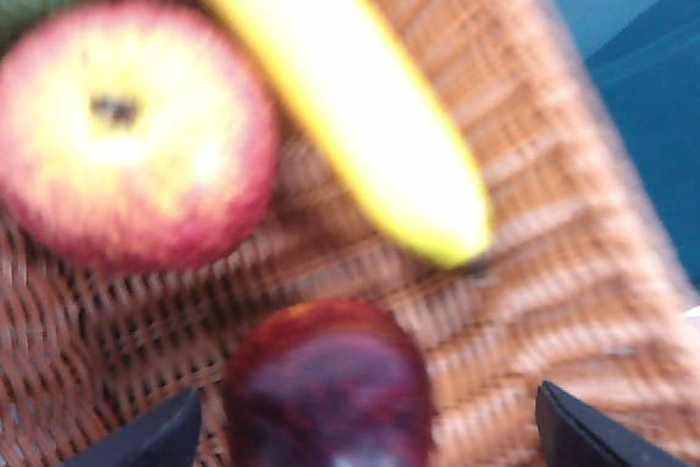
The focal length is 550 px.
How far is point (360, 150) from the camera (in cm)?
15.9
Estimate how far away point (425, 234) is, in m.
0.159
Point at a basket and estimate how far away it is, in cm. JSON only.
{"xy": [557, 280], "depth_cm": 17.2}
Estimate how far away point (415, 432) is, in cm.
13.0
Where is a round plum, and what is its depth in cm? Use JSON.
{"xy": [328, 416], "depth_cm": 12.8}
